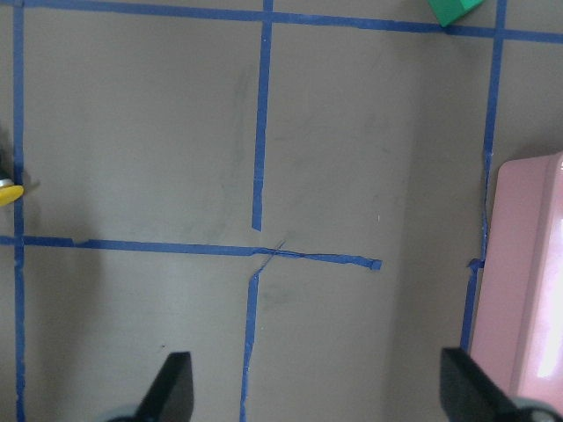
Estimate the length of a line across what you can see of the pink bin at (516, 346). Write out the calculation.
Actual size ≈ 21.9 cm
Edges: (516, 160), (516, 396)
Size in the image = 396 - 160 = 236 px
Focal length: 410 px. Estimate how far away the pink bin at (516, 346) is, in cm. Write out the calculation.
Distance = focal length × actual size / size in the image = 410 × 21.9 / 236 = 38.0 cm
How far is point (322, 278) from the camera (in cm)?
43.8
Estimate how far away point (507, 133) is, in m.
0.43
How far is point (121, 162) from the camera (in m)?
0.41
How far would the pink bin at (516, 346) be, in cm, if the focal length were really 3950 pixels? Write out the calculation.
Distance = focal length × actual size / size in the image = 3950 × 21.9 / 236 = 366.5 cm
